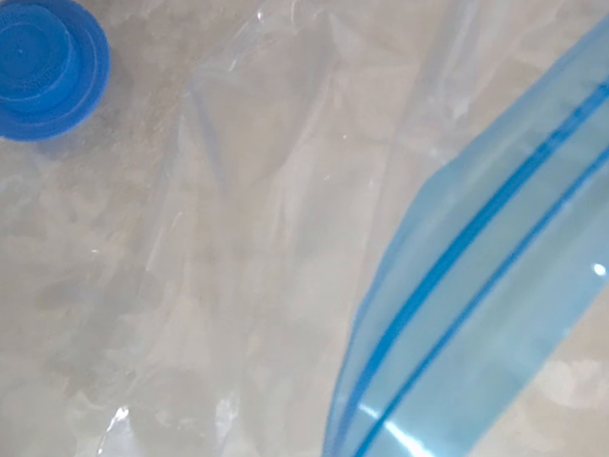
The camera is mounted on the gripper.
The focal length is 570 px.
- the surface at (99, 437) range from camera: 23cm
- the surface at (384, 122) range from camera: 25cm
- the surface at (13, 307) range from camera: 22cm
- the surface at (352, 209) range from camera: 25cm
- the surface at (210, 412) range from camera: 24cm
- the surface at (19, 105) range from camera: 21cm
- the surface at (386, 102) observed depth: 25cm
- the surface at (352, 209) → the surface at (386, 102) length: 5cm
